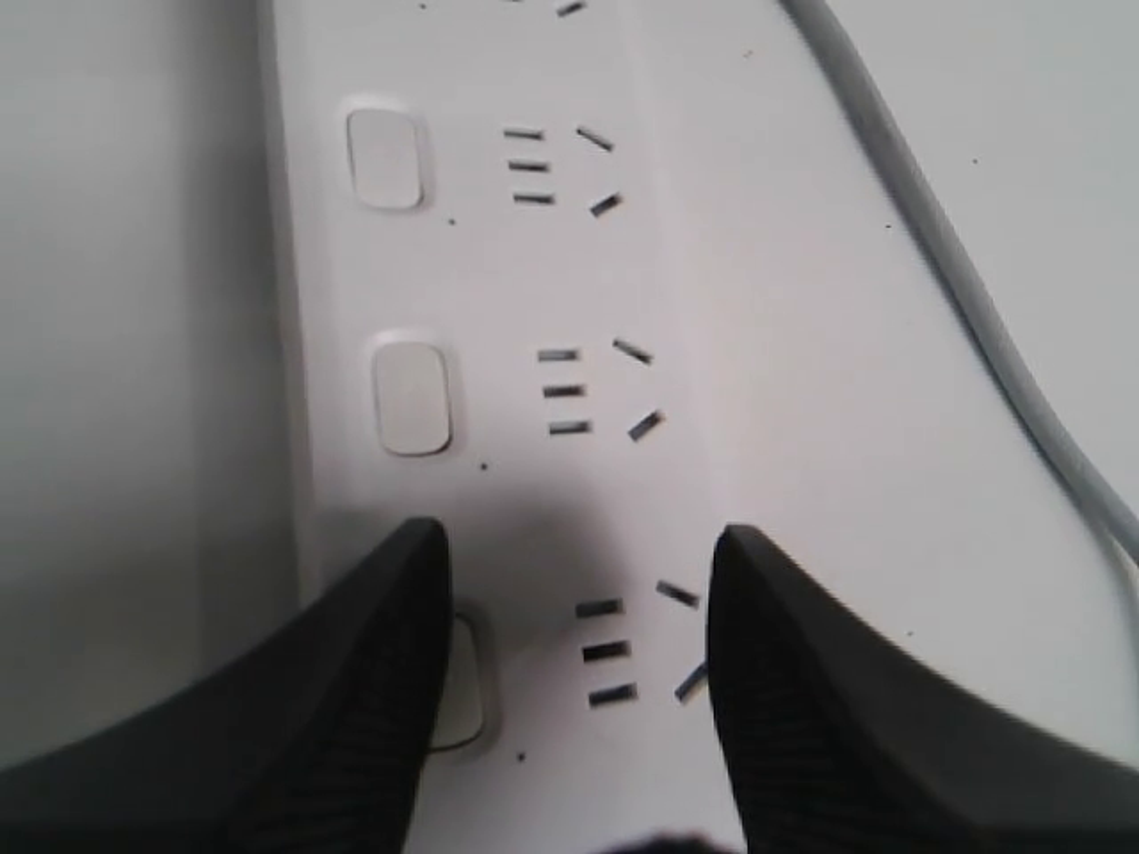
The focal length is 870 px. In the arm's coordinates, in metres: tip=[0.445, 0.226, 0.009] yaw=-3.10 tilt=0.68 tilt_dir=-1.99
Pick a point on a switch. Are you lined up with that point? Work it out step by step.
Switch: at (467, 684)
Where the gripper would land if lowered straight down: (558, 633)
Gap right in the picture ≈ -0.013 m
Gap up in the picture ≈ -0.006 m
Picture right, in the arm's axes = (cos(yaw), sin(yaw)) = (cos(-3.10), sin(-3.10)) = (-0.999, -0.042)
Picture up, in the arm's axes = (-sin(yaw), cos(yaw)) = (0.042, -0.999)
Move = gap right × picture right + gap up × picture up = -0.013 × (-0.999, -0.042) + (-0.006) × (0.042, -0.999) = (0.013, 0.007) m
Goal = tip + move = (0.445, 0.226) + (0.013, 0.007) = (0.458, 0.233) m
Distance to move = √(0.013² + 0.007²) = 0.015 m
Lined up (within 0.02 m)? 0.015 < 0.02, so yes
